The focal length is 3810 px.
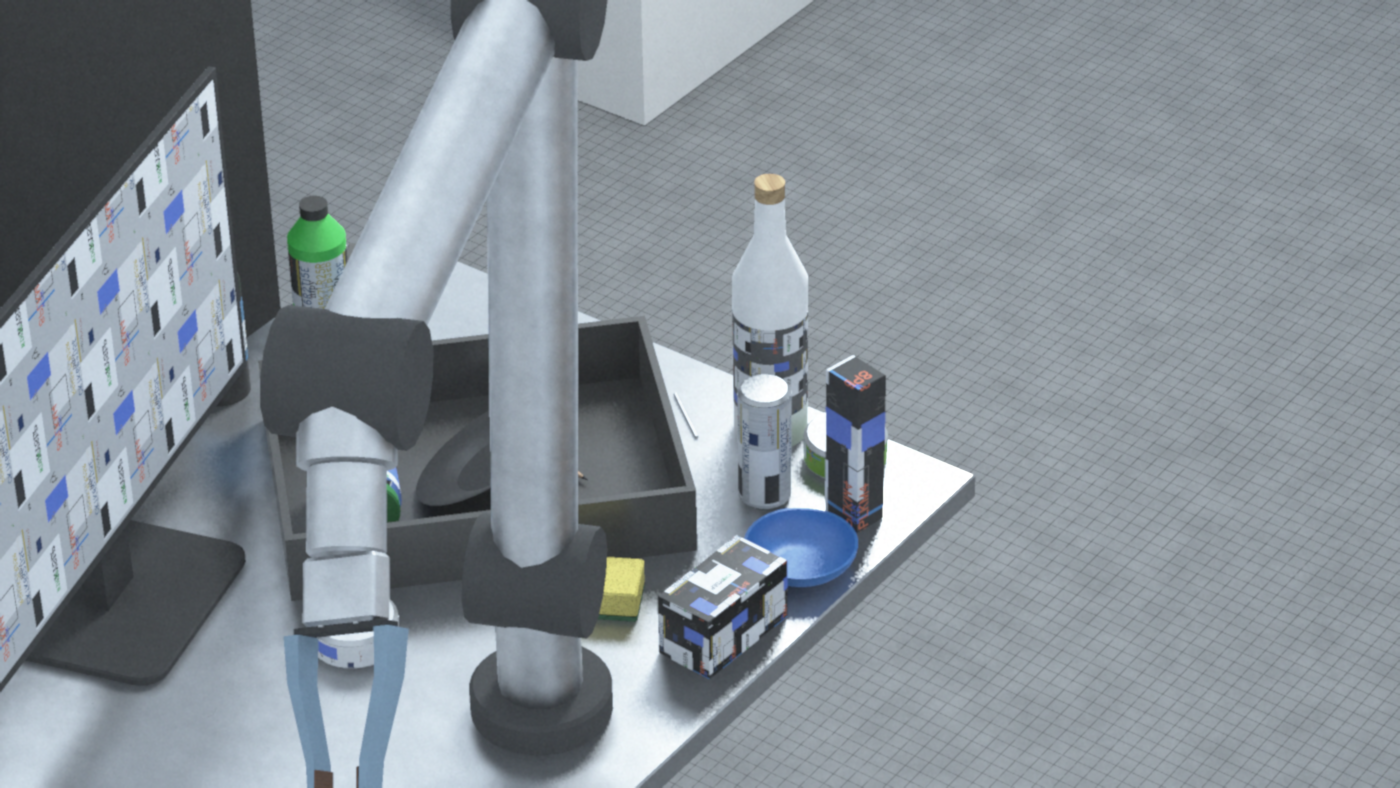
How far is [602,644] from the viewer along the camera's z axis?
3.634 metres

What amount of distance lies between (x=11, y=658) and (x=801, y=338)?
859mm

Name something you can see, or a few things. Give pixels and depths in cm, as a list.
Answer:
- box (855, 442): 370.0 cm
- can (764, 441): 374.2 cm

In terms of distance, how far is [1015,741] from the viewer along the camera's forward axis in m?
4.440

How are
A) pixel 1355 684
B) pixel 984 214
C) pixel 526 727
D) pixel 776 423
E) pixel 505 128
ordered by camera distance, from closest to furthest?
pixel 505 128 < pixel 526 727 < pixel 776 423 < pixel 1355 684 < pixel 984 214

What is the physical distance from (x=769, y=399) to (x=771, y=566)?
191 millimetres

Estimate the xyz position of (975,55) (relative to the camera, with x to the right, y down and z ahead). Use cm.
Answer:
(41.0, -50.4, 567.3)

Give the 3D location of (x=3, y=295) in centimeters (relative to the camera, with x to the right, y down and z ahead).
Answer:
(-73.0, -10.3, 399.5)

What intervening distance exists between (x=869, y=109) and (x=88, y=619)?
2.166m

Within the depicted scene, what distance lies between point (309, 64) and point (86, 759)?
232.0 centimetres

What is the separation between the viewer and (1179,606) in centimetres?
463.4

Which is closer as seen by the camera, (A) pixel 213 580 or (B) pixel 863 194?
(A) pixel 213 580

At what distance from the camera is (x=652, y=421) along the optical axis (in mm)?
3913

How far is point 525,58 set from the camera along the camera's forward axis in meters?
3.114

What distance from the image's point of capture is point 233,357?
12.527 ft

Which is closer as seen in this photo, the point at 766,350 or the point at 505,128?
the point at 505,128

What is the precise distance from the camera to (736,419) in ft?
12.732

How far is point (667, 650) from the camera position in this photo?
361.1 centimetres
